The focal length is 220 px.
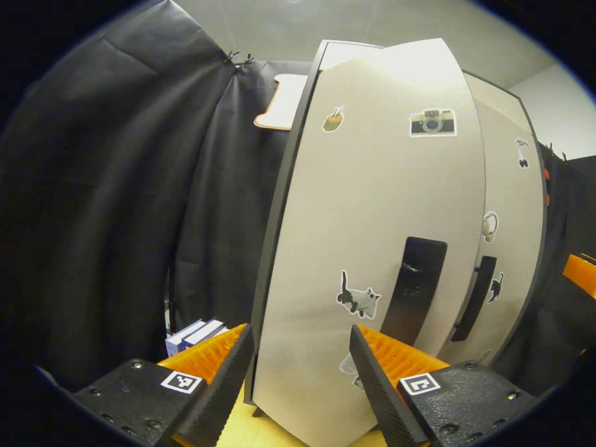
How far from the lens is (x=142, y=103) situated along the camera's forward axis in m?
0.391

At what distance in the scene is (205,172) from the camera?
0.715 metres

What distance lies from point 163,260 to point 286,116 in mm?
688

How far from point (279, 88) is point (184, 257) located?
0.787 metres

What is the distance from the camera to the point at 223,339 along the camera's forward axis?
0.109 meters

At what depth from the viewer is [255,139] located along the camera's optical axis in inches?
28.19

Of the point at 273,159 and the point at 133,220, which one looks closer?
the point at 133,220

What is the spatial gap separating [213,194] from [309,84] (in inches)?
21.33

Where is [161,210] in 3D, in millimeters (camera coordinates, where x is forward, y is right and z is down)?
(585, -420, -50)

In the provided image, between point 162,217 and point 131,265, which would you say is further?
point 162,217

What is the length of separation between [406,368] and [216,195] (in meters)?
0.765

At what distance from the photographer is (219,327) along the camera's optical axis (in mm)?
524

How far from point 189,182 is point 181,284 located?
415 millimetres

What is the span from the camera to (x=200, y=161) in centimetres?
71.1

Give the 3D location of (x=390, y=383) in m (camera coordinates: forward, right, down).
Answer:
(0.062, 0.038, 0.075)

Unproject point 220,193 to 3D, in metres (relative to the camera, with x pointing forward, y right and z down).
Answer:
(0.733, -0.273, -0.119)

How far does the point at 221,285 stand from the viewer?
0.734m

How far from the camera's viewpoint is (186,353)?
84 mm

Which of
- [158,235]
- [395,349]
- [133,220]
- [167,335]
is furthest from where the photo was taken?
[167,335]

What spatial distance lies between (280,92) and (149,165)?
542 millimetres

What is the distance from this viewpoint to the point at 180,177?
2.110ft

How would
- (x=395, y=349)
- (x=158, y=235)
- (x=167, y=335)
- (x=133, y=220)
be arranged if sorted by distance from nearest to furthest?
(x=395, y=349) → (x=133, y=220) → (x=158, y=235) → (x=167, y=335)
